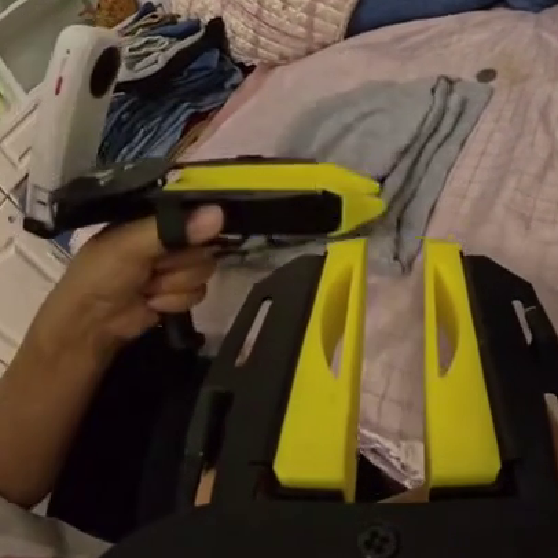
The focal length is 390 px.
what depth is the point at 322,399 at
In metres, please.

0.075 m

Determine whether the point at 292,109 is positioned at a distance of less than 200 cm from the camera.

yes

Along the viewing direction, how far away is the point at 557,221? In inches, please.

8.8 in

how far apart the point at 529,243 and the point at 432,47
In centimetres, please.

45.7 cm

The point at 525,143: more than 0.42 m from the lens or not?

no

